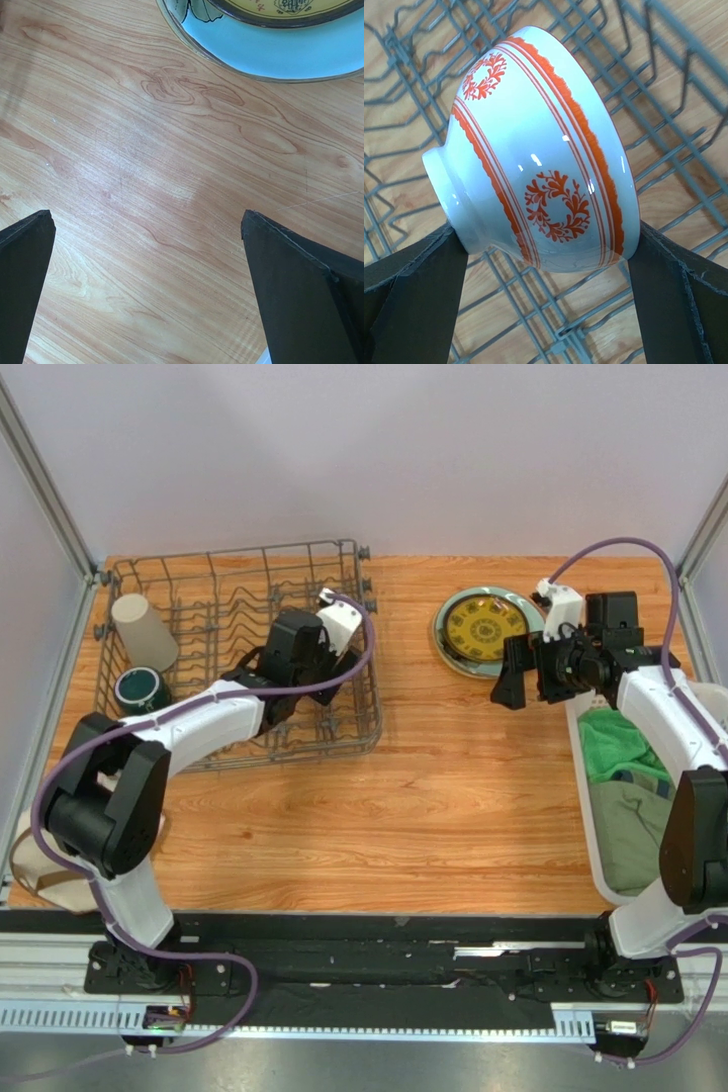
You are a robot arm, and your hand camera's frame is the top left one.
Q1. Do you know how far the fingertips are from the pale green flowered plate at (321, 56) (meters)? Answer in JSON.
A1. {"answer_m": 0.149}

